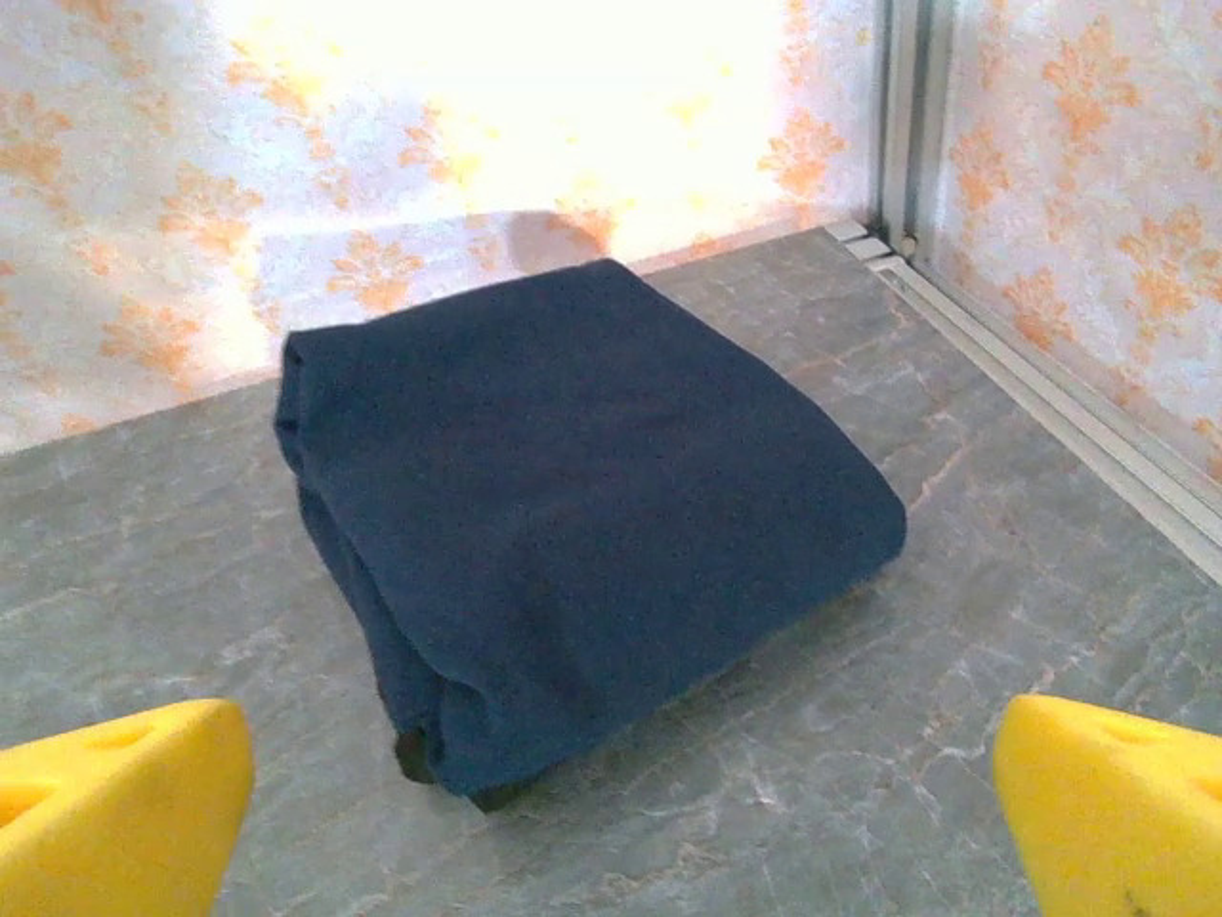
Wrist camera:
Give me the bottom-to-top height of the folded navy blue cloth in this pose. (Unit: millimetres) about 81 mm
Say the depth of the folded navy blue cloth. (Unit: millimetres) about 248 mm
